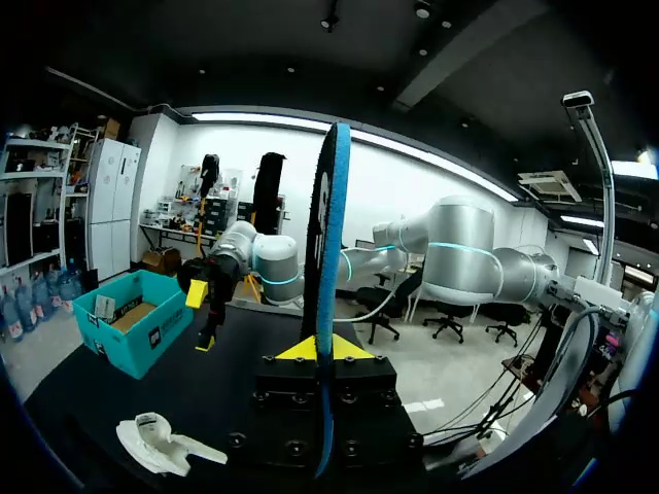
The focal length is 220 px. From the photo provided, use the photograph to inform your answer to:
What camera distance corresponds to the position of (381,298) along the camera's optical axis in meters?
2.30

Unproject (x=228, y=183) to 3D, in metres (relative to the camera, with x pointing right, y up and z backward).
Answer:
(-1.533, 1.063, -2.996)

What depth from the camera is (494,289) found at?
0.30 metres

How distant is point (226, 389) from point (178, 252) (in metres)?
3.47

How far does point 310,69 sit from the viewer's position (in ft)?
7.52

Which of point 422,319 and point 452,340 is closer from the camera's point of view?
point 452,340

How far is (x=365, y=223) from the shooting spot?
3.28m

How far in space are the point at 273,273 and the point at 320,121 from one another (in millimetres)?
2786

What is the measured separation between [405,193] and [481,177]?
4.863ft

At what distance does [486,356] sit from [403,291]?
153.1 cm

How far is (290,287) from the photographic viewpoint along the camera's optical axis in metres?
0.50

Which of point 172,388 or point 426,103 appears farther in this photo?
point 426,103

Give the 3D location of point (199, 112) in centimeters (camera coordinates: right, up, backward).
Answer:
(-189.9, 207.5, -231.1)

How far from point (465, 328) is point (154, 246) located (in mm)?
5431

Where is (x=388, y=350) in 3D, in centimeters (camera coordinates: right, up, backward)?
(67.3, -107.5, -215.4)

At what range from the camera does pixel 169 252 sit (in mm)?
2821

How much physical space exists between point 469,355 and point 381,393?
9.528 feet

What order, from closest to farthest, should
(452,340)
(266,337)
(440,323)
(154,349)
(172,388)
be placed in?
(172,388) < (154,349) < (266,337) < (452,340) < (440,323)

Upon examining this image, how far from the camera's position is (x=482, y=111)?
2.07m

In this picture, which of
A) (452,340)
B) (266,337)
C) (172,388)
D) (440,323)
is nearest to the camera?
(172,388)

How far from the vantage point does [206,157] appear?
224.1 cm

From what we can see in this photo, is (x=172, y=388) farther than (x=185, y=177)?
No

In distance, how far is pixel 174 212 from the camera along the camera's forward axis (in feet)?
9.55
